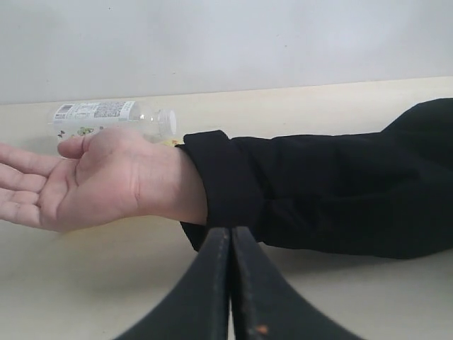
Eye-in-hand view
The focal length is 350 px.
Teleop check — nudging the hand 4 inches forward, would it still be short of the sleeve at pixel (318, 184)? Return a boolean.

true

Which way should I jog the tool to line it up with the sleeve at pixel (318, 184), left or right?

right

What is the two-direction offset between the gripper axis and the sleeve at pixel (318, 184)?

right by 2.9 inches / down by 1.8 inches

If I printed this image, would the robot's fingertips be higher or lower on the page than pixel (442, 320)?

higher

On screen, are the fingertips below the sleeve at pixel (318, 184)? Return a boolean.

true

